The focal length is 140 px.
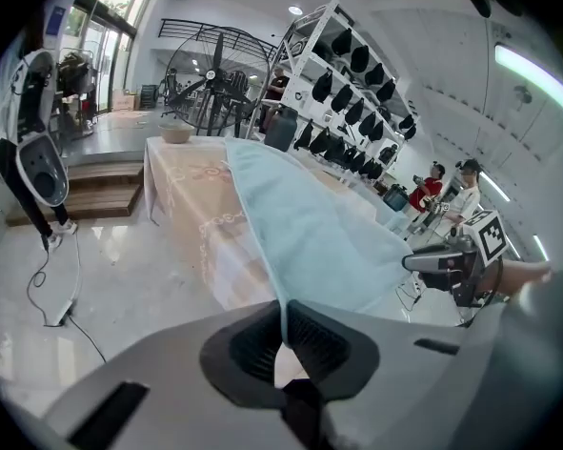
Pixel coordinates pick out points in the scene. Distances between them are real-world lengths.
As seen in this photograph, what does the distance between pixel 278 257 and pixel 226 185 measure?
0.20 m

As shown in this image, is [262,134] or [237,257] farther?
[262,134]

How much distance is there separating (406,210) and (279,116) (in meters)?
1.79

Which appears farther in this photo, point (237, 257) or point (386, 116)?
point (386, 116)

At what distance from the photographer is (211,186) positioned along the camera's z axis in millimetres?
264

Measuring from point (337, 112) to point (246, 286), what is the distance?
4.768 ft

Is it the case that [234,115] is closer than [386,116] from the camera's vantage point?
No

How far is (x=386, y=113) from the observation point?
136.2 centimetres

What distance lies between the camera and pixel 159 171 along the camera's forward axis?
0.27 meters

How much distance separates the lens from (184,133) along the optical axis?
0.35 meters

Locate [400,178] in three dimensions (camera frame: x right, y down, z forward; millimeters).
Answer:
(4035, -1599, 3965)

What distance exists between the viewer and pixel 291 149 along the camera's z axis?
3.894 feet

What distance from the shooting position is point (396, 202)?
1410mm

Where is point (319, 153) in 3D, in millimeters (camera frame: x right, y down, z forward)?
(369, -702, 1298)

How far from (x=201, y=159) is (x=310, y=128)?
40.37 inches

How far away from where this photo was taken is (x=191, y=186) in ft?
0.79

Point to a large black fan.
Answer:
[214,69]

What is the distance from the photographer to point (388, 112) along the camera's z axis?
135.2 cm
